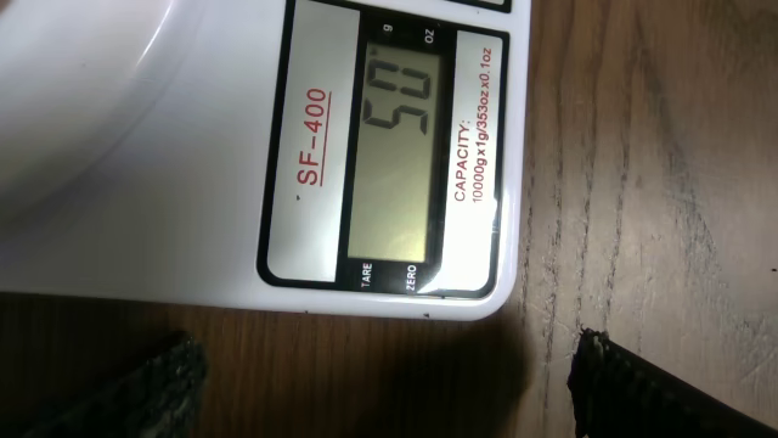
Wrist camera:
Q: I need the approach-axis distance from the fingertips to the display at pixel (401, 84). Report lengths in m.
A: 0.03
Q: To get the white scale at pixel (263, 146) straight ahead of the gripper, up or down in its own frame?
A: up
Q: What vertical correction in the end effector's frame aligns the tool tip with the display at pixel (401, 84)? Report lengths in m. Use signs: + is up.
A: 0.06
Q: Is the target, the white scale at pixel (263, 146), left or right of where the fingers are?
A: left
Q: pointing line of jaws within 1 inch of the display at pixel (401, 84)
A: No
